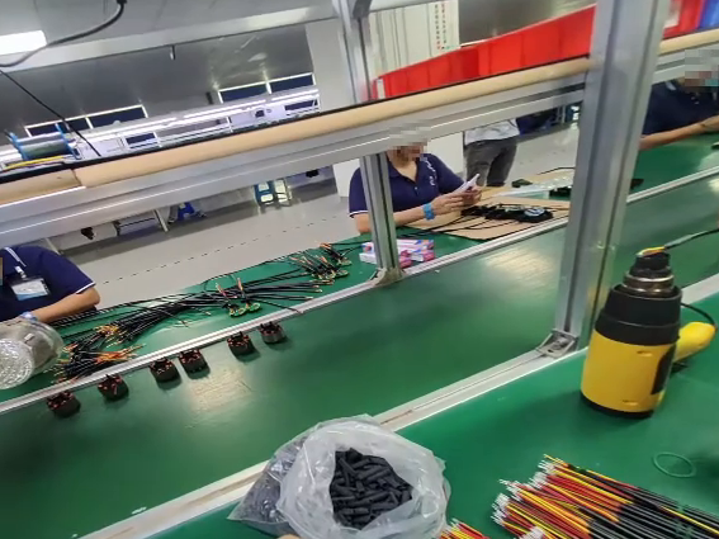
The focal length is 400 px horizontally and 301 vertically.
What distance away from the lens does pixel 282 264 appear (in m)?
1.250

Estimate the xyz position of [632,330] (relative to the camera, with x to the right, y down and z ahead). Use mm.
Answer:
(280, 89, 522)

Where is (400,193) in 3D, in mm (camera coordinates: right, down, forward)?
(126, -354, 1541)

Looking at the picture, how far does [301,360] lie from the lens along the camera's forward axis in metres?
0.810

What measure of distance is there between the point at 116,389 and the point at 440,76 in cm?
91.1

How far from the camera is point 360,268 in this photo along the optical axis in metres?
1.172

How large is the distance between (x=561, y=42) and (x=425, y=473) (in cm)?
66.4

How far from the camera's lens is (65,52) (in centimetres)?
77.4

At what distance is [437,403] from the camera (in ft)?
2.017

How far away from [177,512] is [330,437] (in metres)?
0.252

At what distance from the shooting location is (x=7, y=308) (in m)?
0.948

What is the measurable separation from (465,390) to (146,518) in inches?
19.24

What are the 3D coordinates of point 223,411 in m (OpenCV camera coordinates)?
(-0.249, 0.352, 0.695)

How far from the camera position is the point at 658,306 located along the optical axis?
0.501 meters

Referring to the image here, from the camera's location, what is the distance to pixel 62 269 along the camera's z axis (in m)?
1.067

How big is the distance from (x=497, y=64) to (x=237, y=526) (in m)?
0.849

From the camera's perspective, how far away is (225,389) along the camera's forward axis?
726 mm
